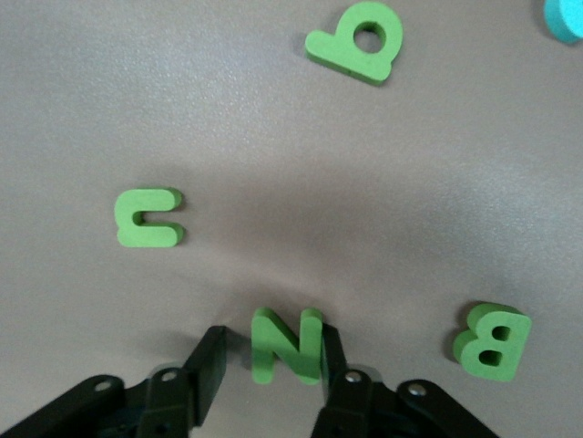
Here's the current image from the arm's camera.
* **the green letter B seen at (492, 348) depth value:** 5.8 inches
